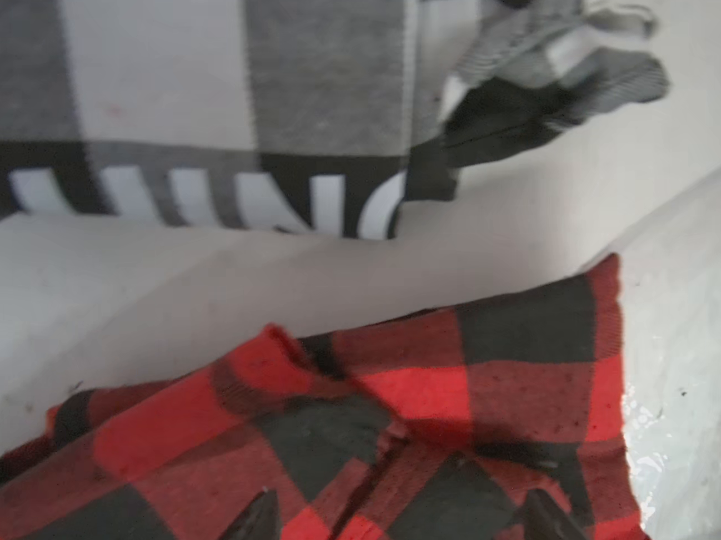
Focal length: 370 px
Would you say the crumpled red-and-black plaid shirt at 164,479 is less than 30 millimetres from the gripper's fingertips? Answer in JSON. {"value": false}
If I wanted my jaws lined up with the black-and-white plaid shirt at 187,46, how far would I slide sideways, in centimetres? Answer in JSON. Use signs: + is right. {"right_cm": -4.3}
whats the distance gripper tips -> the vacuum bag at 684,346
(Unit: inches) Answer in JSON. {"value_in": 6.3}
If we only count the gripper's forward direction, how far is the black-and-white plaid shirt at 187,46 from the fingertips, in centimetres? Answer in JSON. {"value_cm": 4.4}
